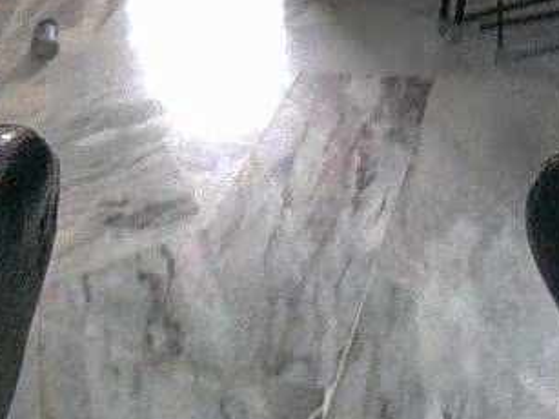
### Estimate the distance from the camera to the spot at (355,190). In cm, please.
Approx. 126.5 cm

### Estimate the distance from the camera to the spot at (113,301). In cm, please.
Approx. 115.5 cm

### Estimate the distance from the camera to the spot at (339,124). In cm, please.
Approx. 141.0 cm

